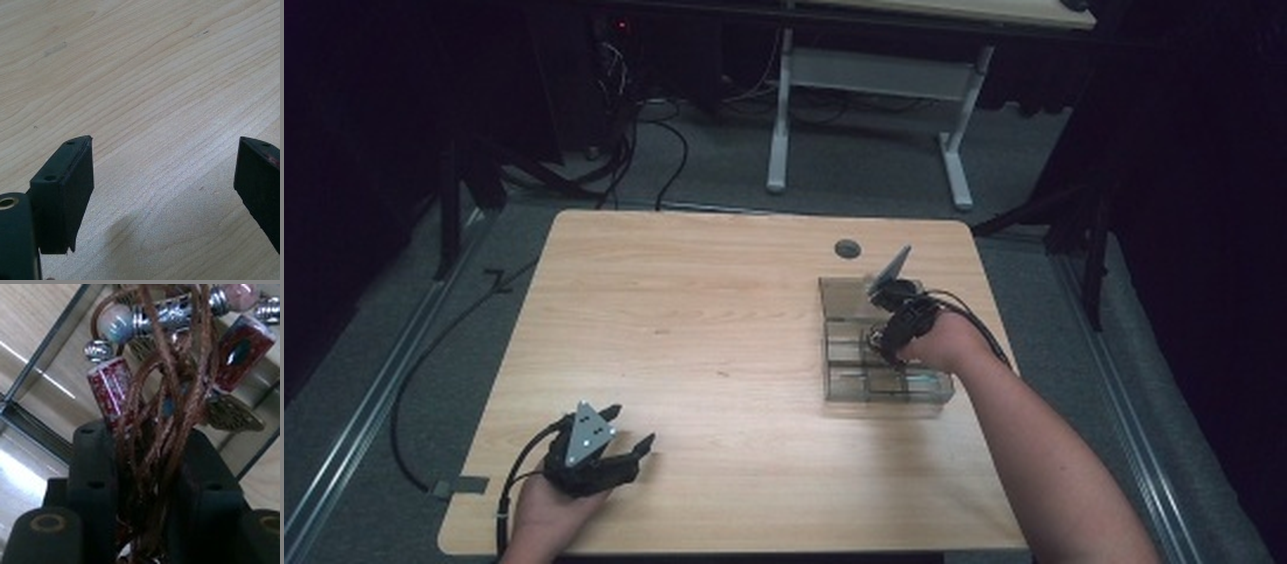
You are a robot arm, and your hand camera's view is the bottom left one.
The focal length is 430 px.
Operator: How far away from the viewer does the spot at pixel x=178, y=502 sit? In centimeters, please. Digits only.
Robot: 8.6
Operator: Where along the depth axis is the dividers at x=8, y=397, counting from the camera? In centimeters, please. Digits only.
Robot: 13.0
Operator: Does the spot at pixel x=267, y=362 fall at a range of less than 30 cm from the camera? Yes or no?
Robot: yes
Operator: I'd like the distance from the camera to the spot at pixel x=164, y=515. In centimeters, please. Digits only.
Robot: 9.2
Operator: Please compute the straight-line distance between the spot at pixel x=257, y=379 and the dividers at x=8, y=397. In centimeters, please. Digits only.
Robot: 7.7
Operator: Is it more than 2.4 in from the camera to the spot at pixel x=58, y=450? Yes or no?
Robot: yes
